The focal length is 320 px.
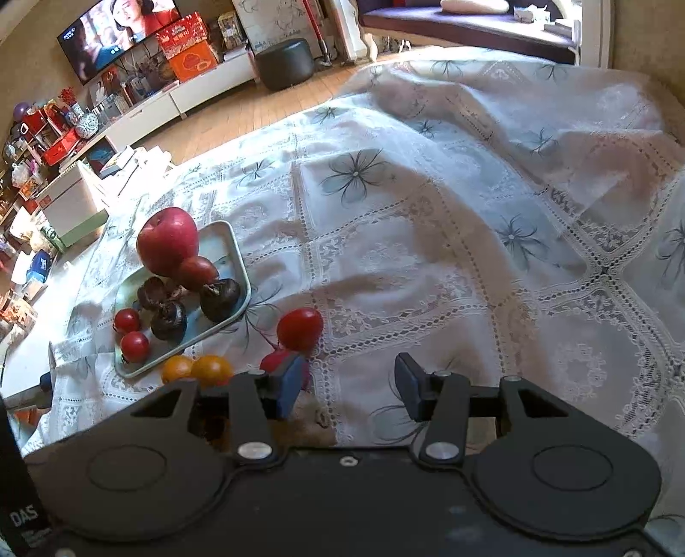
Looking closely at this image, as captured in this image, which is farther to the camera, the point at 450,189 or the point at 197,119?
the point at 197,119

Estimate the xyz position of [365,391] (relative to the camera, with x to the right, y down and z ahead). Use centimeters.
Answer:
(0.9, 7.3, 20.5)

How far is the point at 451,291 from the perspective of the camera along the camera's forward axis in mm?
226

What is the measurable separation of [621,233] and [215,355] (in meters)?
0.354

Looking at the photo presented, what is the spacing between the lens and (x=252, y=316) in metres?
0.265

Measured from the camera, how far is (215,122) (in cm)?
181.8

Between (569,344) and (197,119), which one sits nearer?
(569,344)

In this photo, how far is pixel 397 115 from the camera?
466 mm

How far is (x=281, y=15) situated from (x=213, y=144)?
4.417 feet

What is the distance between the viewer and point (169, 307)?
279 millimetres

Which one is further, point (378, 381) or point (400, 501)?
point (378, 381)

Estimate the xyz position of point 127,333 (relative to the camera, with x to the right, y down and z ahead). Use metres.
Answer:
(-0.232, 0.054, 0.269)

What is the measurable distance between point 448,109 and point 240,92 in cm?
238.3

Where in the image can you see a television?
[115, 34]

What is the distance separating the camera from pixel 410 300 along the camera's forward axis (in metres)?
0.235

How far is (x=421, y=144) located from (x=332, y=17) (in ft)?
7.473

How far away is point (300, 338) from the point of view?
0.731ft

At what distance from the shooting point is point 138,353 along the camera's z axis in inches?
10.45

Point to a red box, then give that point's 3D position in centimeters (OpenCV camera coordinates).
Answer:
(186, 43), at (-126.6, -182.2, 168.6)
